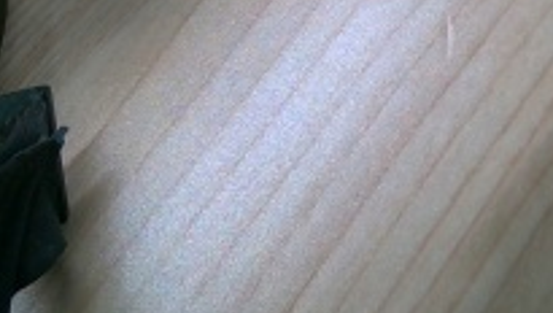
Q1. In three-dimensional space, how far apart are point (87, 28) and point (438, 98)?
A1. 65 millimetres

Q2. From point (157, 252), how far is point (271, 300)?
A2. 19 millimetres

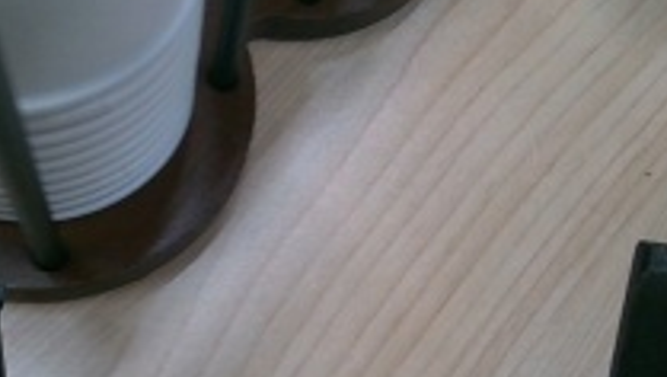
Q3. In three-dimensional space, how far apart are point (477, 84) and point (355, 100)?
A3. 38 millimetres

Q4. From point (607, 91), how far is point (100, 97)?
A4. 162 millimetres

